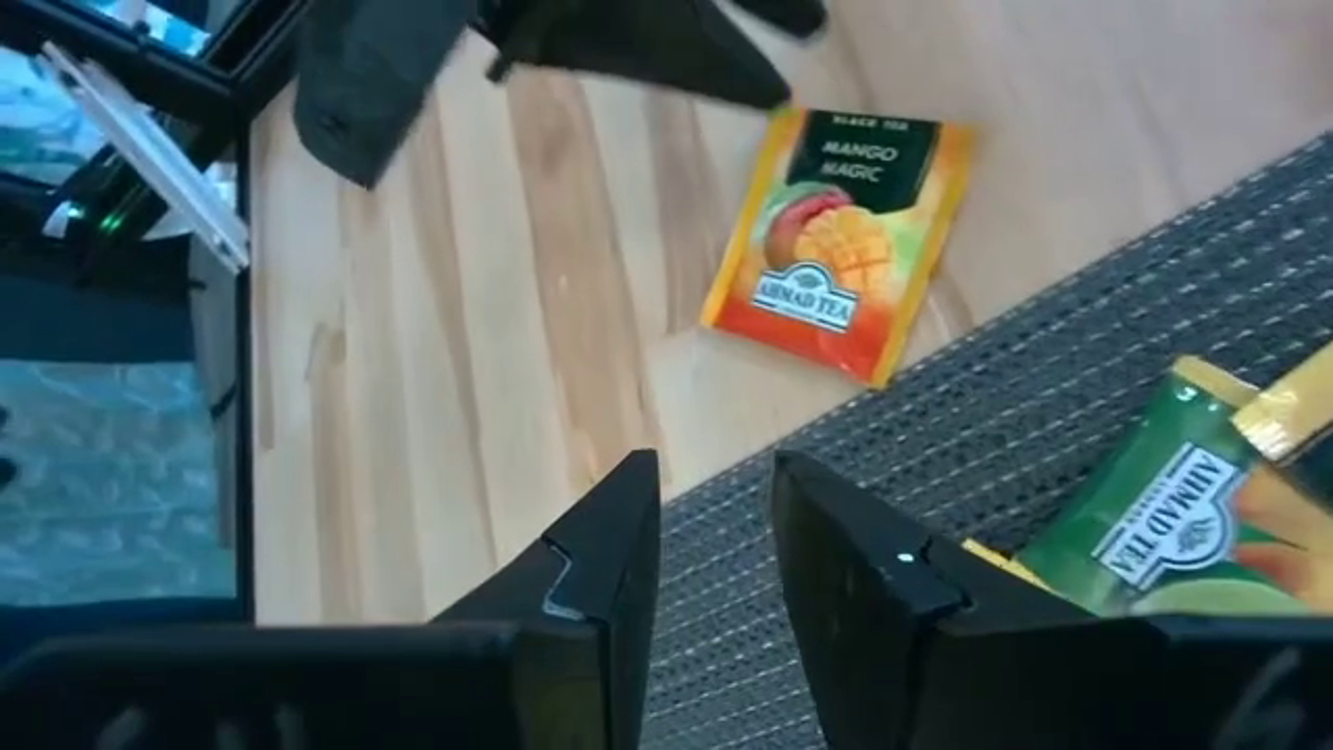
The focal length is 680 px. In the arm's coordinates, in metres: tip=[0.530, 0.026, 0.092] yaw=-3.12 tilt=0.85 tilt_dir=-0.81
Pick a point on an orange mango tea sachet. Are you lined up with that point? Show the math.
Orange mango tea sachet: pixel (834, 238)
Where the gripper would land if lowered straight down: (910, 503)
Gap right in the image ≈ -0.014 m
Gap up in the image ≈ 0.077 m
Image right, in the arm's axes = (cos(yaw), sin(yaw)) = (cos(-3.12), sin(-3.12)) = (-1.000, -0.022)
Image up, in the arm's axes = (-sin(yaw), cos(yaw)) = (0.022, -1.000)
Move = gap right × image right + gap up × image up = -0.014 × (-1.000, -0.022) + 0.077 × (0.022, -1.000) = (0.016, -0.077) m
Target = tip + move = (0.530, 0.026) + (0.016, -0.077) = (0.546, -0.051) m
Length of the move = √(0.016² + (-0.077)²) = 0.079 m
Lined up (within 0.02 m)? 0.079 ≥ 0.02, so no
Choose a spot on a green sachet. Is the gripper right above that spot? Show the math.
Green sachet: pixel (1165, 511)
Where the gripper would land if lowered straight down: (910, 503)
Gap right in the image ≈ 0.055 m
Gap up in the image ≈ -0.003 m
Image right, in the arm's axes = (cos(yaw), sin(yaw)) = (cos(-3.12), sin(-3.12)) = (-1.000, -0.022)
Image up, in the arm's axes = (-sin(yaw), cos(yaw)) = (0.022, -1.000)
Move = gap right × image right + gap up × image up = 0.055 × (-1.000, -0.022) + (-0.003) × (0.022, -1.000) = (-0.055, 0.002) m
Target = tip + move = (0.530, 0.026) + (-0.055, 0.002) = (0.475, 0.028) m
Length of the move = √((-0.055)² + 0.002²) = 0.055 m
Lined up (within 0.02 m)? 0.055 ≥ 0.02, so no
